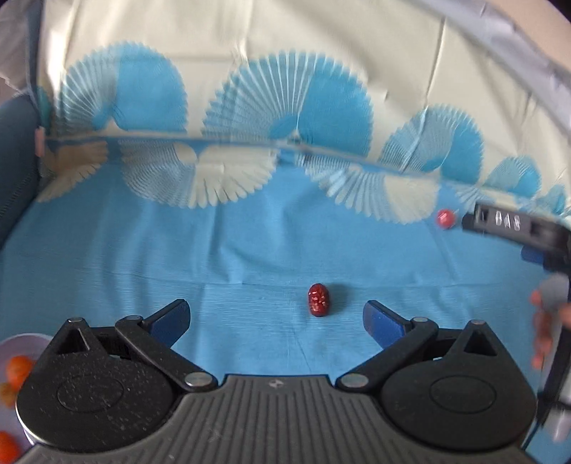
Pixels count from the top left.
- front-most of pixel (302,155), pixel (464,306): pixel (464,306)
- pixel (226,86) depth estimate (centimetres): 34
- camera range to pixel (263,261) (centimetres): 28
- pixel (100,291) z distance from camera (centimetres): 23
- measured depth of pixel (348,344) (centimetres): 23
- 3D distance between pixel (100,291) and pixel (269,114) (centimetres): 33
